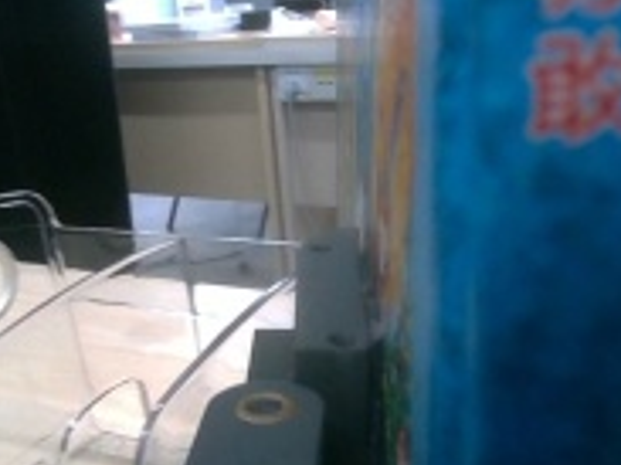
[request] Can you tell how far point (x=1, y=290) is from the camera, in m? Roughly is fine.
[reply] Estimated at 0.33m.
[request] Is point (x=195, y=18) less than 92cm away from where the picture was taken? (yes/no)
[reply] No
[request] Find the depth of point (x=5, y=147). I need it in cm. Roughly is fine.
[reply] I'd say 152cm.
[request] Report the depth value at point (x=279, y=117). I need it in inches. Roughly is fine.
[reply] Roughly 68in.
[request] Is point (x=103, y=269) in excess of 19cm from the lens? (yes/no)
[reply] Yes
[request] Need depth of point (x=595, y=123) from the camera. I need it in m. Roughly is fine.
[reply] 0.04m or so.
